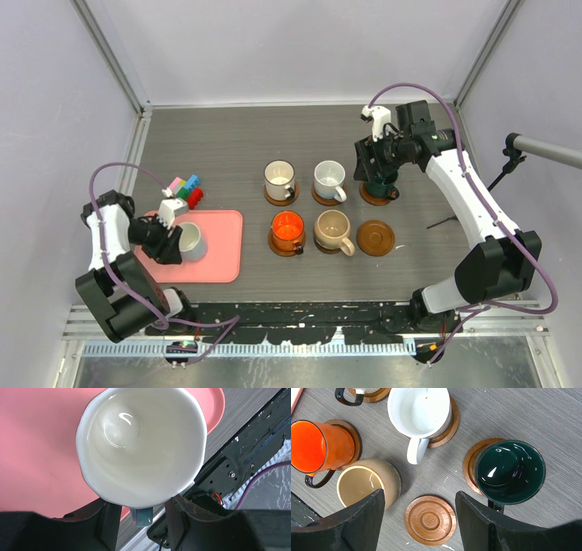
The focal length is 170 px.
how far left-right is the dark green cup seen at (509, 472) relative to the hand
Answer in m.
Estimate: 0.157 m to the right.
